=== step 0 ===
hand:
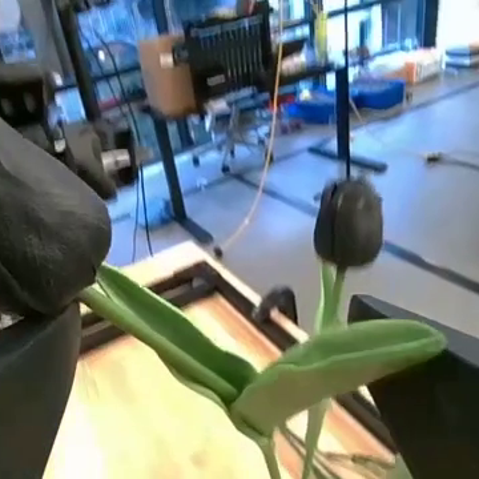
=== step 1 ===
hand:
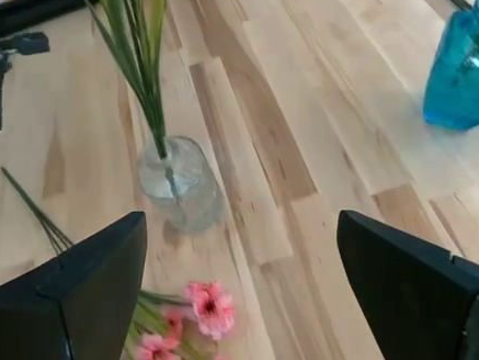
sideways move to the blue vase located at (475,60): 19.7 centimeters right.
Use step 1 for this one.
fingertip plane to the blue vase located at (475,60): 19.5 centimeters.
